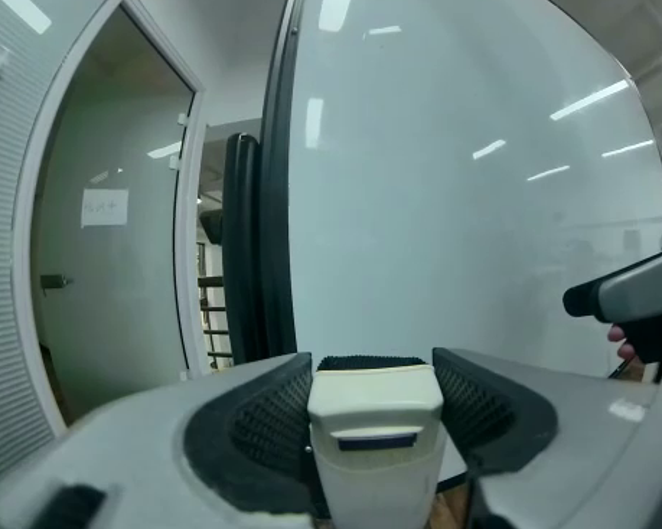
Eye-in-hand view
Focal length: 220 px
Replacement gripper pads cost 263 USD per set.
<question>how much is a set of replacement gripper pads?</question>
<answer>A set of replacement gripper pads costs 263 USD.</answer>
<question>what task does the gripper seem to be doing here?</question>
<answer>wiping a whiteboard</answer>
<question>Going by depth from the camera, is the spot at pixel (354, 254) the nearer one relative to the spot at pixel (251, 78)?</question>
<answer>Yes</answer>
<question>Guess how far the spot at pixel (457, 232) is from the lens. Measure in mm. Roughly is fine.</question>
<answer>The distance from the camera to the spot at pixel (457, 232) is 144 mm.</answer>
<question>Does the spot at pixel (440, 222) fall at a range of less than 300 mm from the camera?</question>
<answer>Yes</answer>
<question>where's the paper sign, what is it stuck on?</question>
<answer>on the glass door</answer>
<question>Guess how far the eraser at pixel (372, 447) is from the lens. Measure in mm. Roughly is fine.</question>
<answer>The scene depth at the eraser at pixel (372, 447) is 62 mm.</answer>
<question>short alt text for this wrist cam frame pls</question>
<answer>Gripper holding an eraser at a whiteboard</answer>
